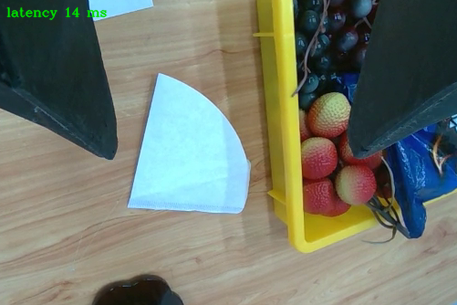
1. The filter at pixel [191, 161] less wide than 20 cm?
Yes
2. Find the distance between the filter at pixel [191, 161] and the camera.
Estimated at 34.6 cm.
